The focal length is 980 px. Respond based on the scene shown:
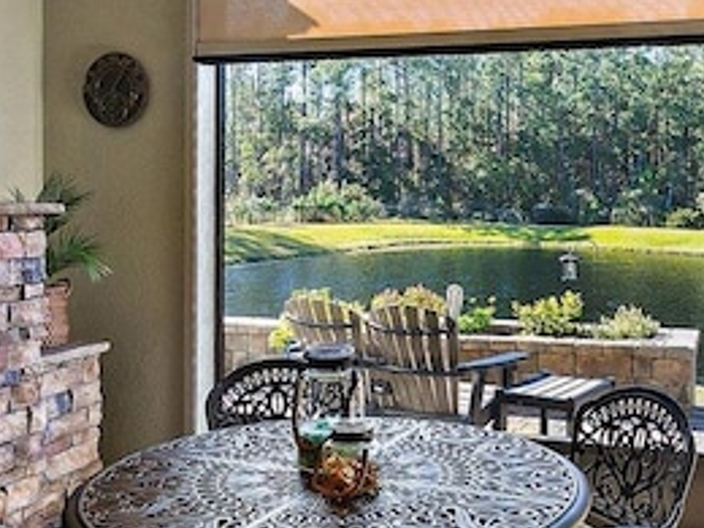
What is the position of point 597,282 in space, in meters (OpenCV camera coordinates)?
(1.00, 0.07, 3.93)

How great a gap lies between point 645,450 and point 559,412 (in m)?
1.10

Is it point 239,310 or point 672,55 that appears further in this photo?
point 239,310

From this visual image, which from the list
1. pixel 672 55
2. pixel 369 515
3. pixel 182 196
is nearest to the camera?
pixel 369 515

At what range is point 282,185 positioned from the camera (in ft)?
14.6

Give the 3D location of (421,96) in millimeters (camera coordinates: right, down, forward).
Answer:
(300, -723, 4128)

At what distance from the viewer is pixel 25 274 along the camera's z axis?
396 cm

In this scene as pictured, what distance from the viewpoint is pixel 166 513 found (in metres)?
2.27

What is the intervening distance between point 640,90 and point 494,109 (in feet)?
1.99

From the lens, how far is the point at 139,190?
4535mm

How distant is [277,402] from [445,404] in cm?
106

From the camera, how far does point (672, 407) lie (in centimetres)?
283

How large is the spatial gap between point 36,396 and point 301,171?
141 cm

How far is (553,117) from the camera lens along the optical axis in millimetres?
3910

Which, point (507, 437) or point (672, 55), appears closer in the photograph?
point (507, 437)

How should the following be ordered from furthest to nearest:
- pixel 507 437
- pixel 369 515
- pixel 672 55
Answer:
1. pixel 672 55
2. pixel 507 437
3. pixel 369 515

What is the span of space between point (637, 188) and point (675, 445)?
129 cm

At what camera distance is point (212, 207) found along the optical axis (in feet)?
14.7

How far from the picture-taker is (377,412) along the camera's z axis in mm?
4298

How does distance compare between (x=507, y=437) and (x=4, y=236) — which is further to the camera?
(x=4, y=236)

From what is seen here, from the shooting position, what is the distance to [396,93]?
4175 millimetres

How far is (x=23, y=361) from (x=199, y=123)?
122cm

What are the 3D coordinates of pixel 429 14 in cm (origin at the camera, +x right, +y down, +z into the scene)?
(31, -100, 384)
